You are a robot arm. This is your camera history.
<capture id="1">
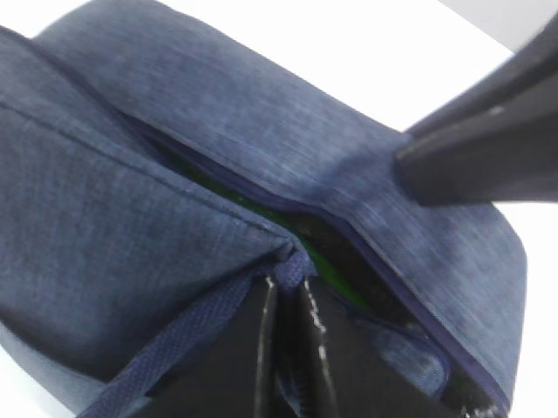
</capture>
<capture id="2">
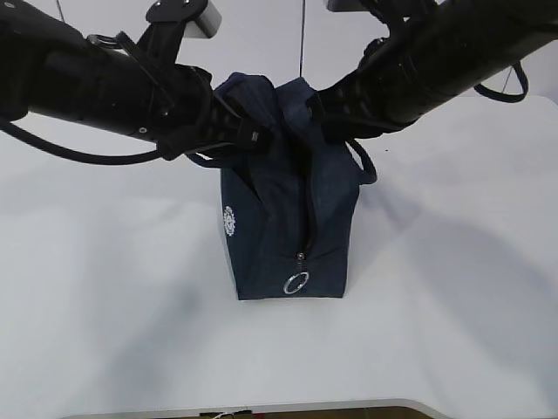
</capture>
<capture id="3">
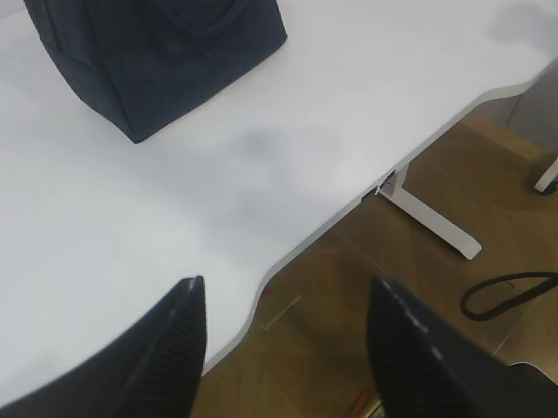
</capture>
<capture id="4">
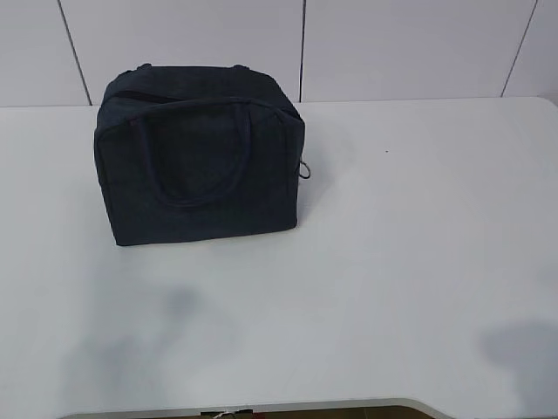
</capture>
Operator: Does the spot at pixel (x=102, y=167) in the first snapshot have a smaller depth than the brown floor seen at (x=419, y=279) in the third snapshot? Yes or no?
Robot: Yes
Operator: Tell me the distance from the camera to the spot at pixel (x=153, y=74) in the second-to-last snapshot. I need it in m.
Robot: Roughly 0.336 meters
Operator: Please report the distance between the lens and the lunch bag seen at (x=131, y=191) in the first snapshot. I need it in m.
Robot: Roughly 0.104 meters
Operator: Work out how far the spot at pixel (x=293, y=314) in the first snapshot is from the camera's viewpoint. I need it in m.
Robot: Roughly 0.104 meters
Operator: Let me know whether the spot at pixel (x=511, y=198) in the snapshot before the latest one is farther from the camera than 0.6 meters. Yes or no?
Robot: Yes
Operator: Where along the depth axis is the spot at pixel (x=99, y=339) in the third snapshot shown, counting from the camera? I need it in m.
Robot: Roughly 0.258 meters
